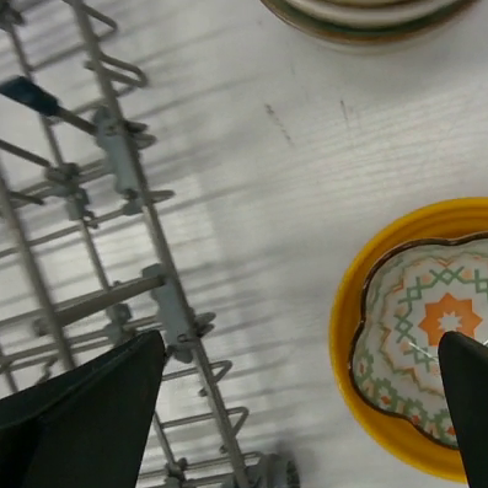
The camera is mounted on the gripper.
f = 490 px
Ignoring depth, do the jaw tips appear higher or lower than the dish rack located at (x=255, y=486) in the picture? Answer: The jaw tips are higher in the picture.
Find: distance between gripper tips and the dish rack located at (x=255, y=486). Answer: Distance is 13.1 cm.
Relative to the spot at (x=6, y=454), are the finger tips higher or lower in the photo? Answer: In the photo, the finger tips appear higher than the spot at (x=6, y=454).
